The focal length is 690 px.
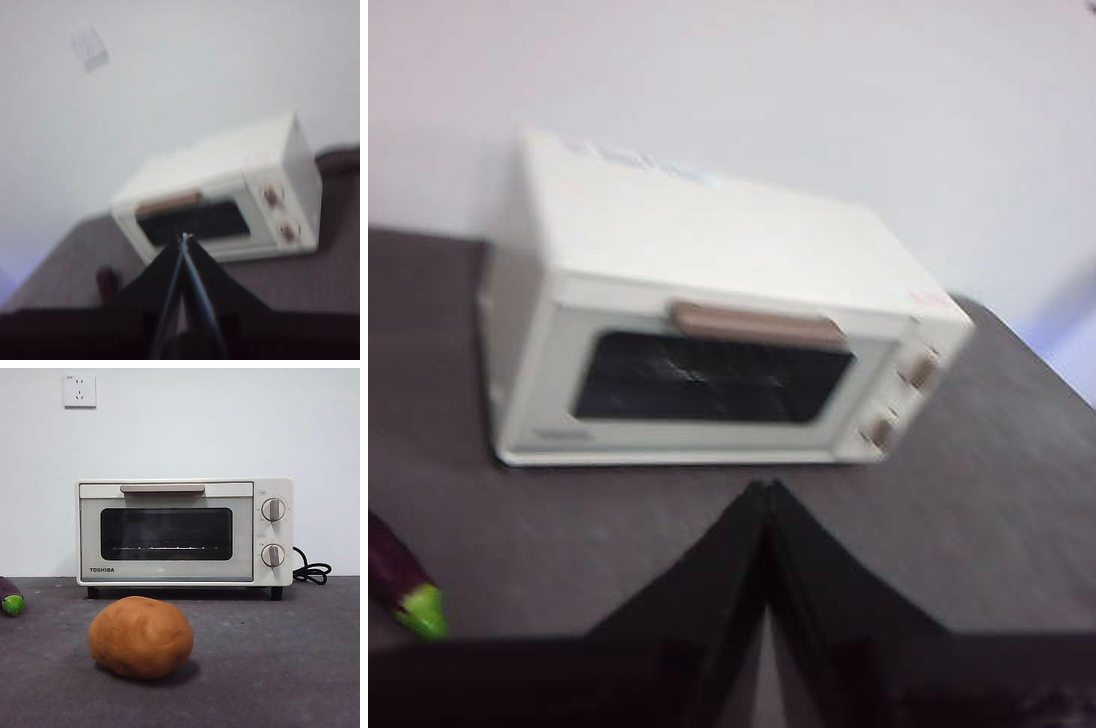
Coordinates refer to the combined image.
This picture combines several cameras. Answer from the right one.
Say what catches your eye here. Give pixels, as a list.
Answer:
- oven (707,359)

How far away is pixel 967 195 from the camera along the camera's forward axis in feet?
3.391

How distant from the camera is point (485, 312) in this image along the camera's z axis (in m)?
0.609

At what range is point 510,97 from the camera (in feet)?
2.301

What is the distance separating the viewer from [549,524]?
0.514 m

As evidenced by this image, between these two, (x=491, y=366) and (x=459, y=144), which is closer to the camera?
(x=491, y=366)

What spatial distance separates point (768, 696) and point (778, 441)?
210mm

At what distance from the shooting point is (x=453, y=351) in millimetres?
622

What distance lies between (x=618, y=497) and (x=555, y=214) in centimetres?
22.8

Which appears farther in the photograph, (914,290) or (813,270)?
(914,290)

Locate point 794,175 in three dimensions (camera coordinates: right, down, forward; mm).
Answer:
(82, -246, 895)

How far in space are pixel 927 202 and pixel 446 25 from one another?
66.9 centimetres

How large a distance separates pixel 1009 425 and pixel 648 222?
0.585 meters

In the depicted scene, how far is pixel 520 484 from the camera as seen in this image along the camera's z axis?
533mm

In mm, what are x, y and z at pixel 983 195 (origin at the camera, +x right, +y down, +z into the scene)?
(386, -261, 1046)

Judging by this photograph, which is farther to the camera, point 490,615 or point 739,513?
point 490,615

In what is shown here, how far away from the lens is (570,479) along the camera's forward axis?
0.552 metres

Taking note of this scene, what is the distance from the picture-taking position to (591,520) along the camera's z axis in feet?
1.734
